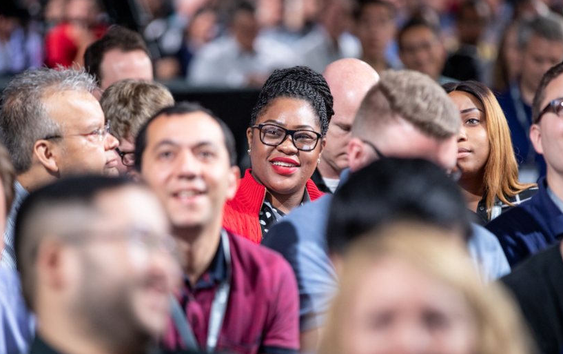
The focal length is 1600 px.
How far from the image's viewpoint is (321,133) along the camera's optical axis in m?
6.80

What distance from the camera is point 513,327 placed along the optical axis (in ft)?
9.55

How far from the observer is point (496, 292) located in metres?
3.16

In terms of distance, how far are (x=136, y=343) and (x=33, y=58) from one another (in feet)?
36.9

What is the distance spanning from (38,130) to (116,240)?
141 inches

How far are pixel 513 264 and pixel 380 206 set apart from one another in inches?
79.8

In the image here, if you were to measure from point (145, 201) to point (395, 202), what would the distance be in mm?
665

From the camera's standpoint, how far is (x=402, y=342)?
2.70 m

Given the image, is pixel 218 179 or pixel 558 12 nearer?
pixel 218 179

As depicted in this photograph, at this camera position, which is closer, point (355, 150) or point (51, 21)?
point (355, 150)

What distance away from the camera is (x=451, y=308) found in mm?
2740

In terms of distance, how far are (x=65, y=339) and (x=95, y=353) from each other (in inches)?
2.5

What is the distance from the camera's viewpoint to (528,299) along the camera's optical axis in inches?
171

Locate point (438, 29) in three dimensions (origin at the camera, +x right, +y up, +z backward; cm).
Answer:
(143, 134, -1453)

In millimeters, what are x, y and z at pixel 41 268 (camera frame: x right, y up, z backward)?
(-467, -179, -3120)

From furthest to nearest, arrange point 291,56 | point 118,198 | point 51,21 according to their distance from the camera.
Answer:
1. point 291,56
2. point 51,21
3. point 118,198

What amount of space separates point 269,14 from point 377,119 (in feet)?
43.2

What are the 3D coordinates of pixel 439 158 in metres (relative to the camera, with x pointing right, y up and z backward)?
(0.47, 0.06, -4.75)

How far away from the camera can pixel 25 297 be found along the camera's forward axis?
3.35m

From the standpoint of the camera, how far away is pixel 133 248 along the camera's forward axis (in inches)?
121

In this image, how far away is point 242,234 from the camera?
6321mm

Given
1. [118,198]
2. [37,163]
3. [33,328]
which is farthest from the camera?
[37,163]

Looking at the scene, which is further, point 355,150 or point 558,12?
point 558,12
